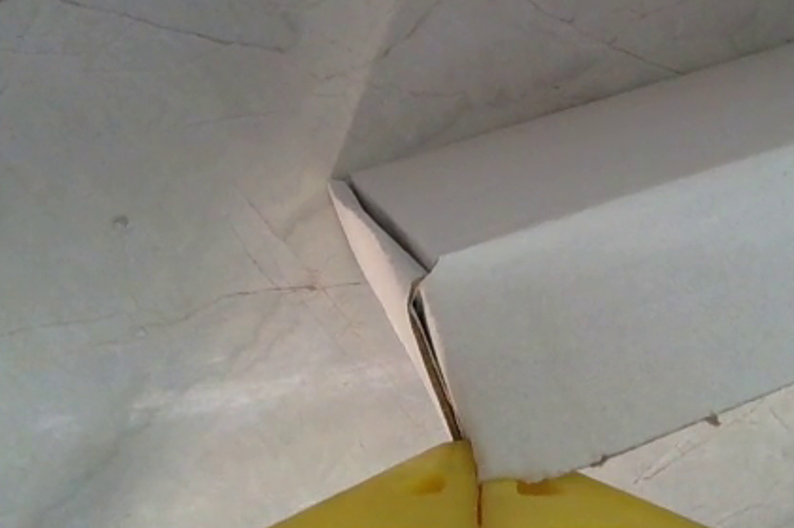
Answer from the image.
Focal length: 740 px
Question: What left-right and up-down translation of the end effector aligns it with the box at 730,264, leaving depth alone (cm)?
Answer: 3cm to the right / 2cm up.

